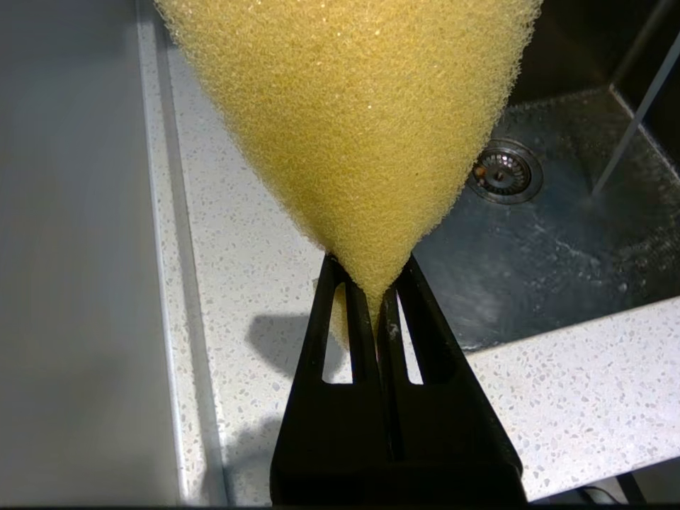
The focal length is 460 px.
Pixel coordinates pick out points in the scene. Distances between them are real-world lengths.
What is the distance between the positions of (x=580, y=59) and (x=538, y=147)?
0.141 metres

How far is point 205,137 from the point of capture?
424 millimetres

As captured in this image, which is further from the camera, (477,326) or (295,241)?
(477,326)

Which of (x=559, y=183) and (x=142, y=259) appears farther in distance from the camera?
(x=559, y=183)

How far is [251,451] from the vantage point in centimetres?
30.2

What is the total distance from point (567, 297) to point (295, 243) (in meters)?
0.390

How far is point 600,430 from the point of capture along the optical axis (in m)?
0.306

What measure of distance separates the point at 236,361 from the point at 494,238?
0.422 meters

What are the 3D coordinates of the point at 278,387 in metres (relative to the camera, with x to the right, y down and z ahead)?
(-0.043, 0.094, 0.321)

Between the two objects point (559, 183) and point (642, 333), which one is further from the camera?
point (559, 183)

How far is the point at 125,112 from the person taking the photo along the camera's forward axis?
1.111 ft

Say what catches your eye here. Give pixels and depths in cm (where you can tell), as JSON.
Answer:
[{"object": "countertop", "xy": [245, 268], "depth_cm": 36.3}, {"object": "yellow sponge", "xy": [351, 113]}]

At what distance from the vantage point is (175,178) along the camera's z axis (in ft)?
1.209

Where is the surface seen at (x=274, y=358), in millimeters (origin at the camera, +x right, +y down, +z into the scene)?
(-47, 75, 330)

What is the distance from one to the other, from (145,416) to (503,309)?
0.451 metres

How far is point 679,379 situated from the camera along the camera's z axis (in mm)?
320

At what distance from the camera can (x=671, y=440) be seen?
0.303 metres

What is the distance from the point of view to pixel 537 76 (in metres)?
0.707
